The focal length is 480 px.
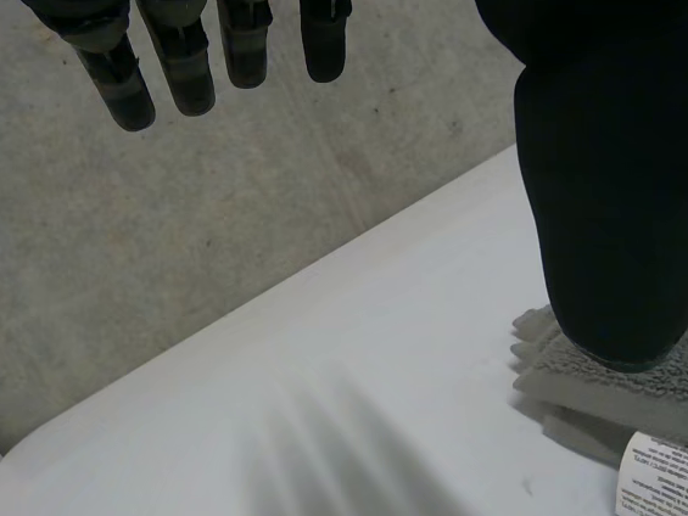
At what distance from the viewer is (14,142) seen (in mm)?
565

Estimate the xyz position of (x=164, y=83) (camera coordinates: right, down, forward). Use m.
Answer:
(-0.229, -0.223, 0.608)

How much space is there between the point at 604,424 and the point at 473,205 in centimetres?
42.5

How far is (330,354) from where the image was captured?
41.5cm

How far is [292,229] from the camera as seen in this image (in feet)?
2.282

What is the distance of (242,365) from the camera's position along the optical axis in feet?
1.575

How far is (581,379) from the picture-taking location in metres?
0.217

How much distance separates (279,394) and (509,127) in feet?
2.029

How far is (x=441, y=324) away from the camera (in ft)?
1.227

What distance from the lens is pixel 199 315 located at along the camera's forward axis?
667mm

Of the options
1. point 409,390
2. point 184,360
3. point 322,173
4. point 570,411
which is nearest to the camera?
point 570,411

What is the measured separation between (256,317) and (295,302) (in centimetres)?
5.6

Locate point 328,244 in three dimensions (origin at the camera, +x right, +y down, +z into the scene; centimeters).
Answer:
(-2.4, -2.1, 71.6)

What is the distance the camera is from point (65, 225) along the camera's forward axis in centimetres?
59.5

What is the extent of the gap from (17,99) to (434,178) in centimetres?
56.9

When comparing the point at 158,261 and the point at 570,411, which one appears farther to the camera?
the point at 158,261

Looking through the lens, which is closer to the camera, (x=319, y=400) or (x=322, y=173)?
(x=319, y=400)
